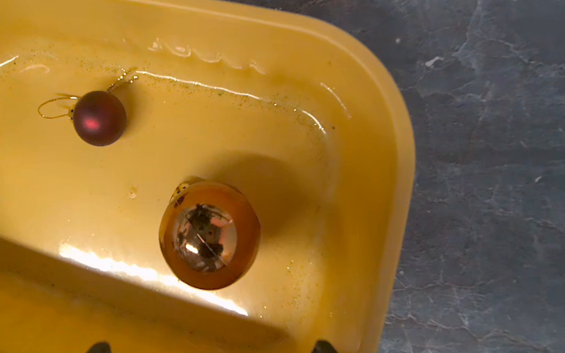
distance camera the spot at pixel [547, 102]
Depth: 20.3 centimeters.
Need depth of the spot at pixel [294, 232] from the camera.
Looks like 19.3 centimeters.
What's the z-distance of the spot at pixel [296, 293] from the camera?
19.2 centimeters.
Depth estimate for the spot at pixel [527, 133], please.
Roughly 20.2 centimeters from the viewpoint.
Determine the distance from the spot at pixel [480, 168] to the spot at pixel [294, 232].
Looks like 9.8 centimeters.
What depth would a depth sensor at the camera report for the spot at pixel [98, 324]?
Approximately 17.8 centimeters.
